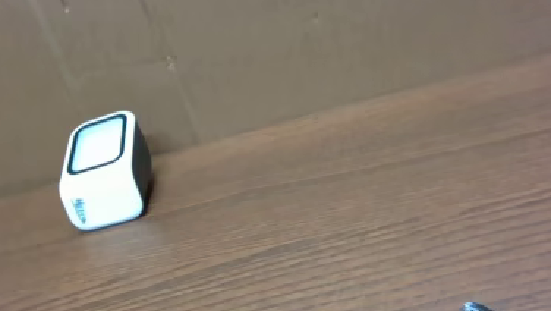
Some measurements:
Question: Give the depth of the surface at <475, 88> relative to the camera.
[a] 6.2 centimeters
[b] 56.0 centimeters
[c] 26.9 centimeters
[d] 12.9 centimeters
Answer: b

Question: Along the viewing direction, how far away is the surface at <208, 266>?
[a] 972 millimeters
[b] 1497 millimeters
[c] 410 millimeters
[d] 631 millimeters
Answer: c

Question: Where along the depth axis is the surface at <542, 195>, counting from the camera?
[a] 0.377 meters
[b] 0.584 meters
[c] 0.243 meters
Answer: a

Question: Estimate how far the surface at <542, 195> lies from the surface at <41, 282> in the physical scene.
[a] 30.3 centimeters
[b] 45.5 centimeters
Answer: b

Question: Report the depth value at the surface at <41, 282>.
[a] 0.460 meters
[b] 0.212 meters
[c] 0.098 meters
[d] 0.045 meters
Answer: a

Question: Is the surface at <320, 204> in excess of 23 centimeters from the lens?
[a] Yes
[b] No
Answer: a

